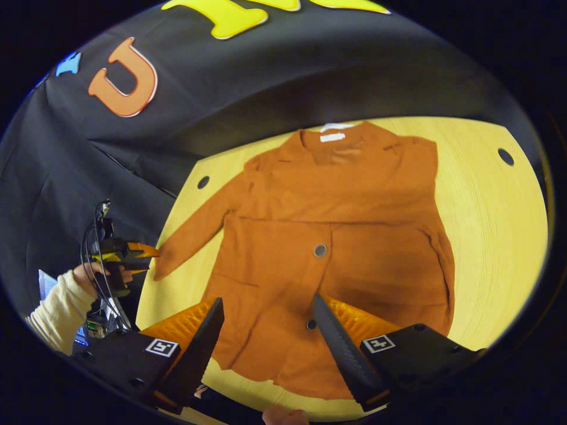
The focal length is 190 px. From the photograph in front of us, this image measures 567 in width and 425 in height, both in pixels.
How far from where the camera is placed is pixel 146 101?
0.30 metres

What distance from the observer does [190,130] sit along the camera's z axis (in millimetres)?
459

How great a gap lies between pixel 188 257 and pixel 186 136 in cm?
41.1

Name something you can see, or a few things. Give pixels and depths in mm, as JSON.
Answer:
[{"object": "shirt", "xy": [338, 235], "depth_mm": 276}]

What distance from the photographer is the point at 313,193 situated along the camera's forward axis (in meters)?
0.32

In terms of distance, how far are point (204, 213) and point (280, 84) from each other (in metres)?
0.40

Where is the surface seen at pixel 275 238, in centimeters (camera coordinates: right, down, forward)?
(-1.3, 5.1, 32.4)

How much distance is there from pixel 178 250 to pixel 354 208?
0.45 m

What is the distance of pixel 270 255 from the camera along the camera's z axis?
0.31m

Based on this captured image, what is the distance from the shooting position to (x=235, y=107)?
371 mm

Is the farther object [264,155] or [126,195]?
[126,195]

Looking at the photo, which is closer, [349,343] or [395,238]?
[349,343]

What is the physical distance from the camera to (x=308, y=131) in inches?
17.19

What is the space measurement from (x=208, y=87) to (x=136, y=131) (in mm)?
328

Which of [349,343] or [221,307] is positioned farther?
[221,307]

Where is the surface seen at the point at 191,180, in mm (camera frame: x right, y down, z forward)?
(-340, -139, 639)

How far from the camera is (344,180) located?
0.31 metres

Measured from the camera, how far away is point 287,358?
19.5cm
